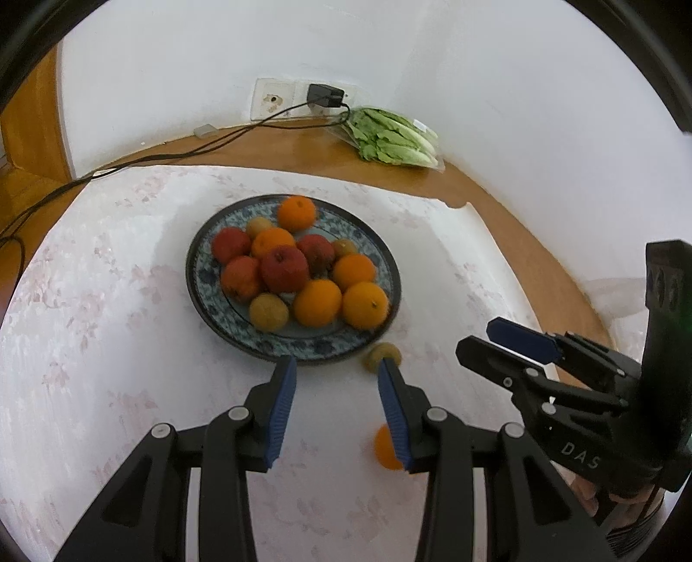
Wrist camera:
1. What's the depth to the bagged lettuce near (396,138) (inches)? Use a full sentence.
The camera is separated from the bagged lettuce near (396,138) by 16 inches.
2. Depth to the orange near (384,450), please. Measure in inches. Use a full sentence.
The distance between the lens and the orange near (384,450) is 5 inches.
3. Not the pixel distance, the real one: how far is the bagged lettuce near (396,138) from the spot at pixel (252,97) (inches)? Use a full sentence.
The actual distance between the bagged lettuce near (396,138) and the spot at pixel (252,97) is close to 11 inches.
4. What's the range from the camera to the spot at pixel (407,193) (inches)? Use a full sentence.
The camera is separated from the spot at pixel (407,193) by 15 inches.
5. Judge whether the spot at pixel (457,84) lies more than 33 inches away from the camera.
no
